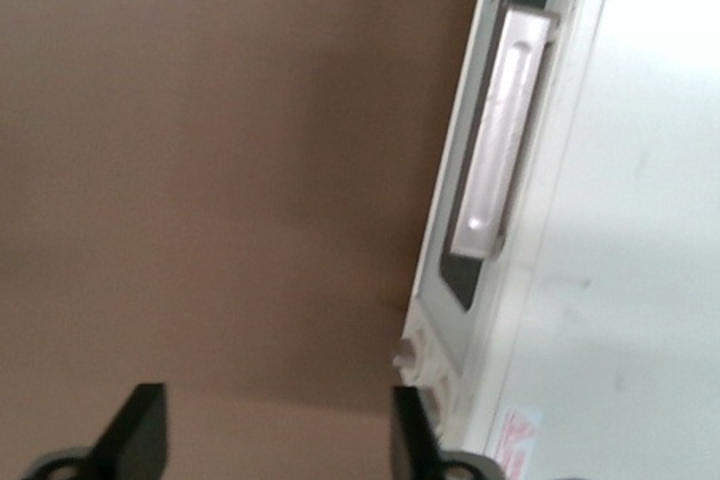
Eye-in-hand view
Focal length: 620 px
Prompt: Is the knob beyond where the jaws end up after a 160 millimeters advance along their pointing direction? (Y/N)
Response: Y

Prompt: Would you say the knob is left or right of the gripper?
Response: right

